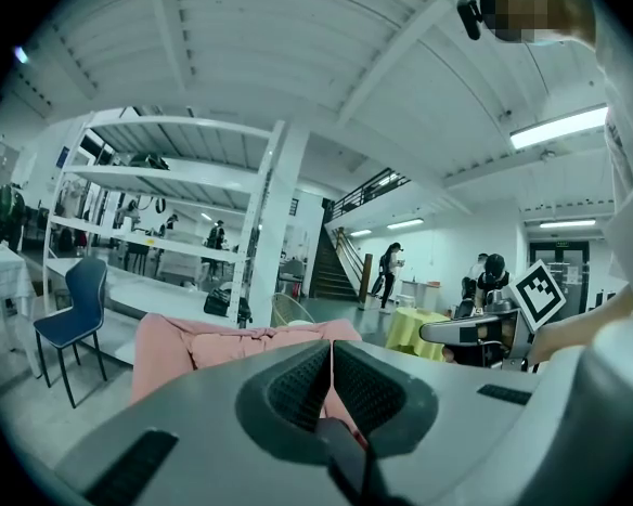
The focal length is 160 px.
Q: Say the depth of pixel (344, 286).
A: 4.12m
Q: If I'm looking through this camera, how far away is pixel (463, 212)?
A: 2.77m
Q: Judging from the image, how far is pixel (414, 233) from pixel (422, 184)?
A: 2.14m
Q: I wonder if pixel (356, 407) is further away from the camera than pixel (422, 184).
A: no
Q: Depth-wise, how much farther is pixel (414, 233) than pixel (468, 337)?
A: 3.92m
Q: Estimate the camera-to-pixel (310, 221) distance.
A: 3.98m
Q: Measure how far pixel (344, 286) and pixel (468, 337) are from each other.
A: 4.09m
